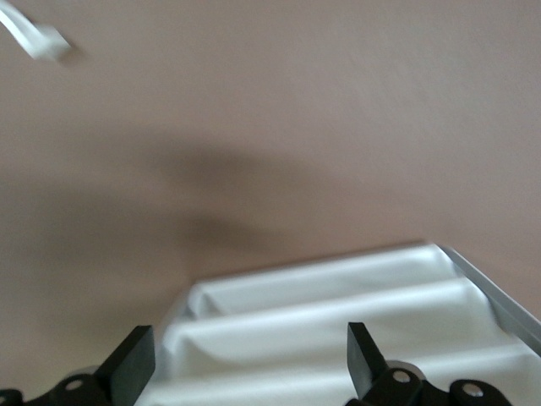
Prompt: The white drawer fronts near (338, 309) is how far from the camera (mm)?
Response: The camera is 267 millimeters from the white drawer fronts near (338, 309).

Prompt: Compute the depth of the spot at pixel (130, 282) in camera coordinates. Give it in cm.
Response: 36.7 centimeters.

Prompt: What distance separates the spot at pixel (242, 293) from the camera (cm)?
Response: I'd estimate 34.3 centimeters.

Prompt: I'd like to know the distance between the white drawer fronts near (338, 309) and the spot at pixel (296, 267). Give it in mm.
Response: Approximately 86 millimeters.

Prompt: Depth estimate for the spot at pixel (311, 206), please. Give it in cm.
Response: 32.8 centimeters or so.

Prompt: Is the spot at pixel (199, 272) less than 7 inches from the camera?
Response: no

